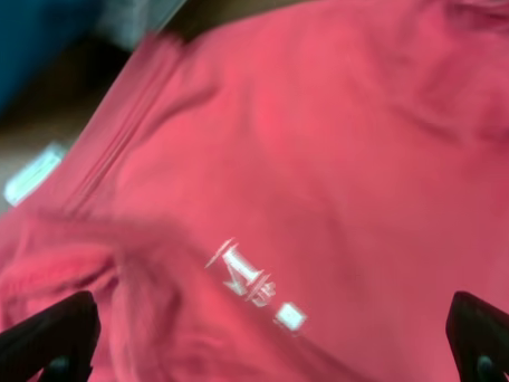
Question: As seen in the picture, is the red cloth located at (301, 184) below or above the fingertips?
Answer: above

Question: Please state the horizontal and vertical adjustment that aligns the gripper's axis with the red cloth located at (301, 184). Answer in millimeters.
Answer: 17 mm right / 31 mm down

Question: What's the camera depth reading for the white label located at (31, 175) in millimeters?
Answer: 191 mm

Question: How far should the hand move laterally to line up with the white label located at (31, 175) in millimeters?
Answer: 130 mm left

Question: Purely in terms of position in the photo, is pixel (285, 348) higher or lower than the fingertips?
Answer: lower

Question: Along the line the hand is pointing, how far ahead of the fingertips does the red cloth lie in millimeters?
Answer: 137 mm

